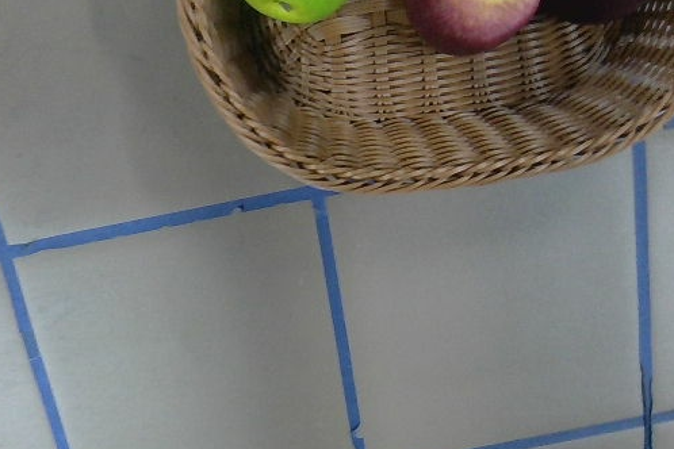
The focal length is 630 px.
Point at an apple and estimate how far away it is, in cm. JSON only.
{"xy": [464, 19], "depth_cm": 36.0}
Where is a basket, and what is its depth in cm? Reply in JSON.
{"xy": [344, 100], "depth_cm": 43.0}
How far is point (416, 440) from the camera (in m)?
0.517
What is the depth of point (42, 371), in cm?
49.1
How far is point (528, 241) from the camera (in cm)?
47.4
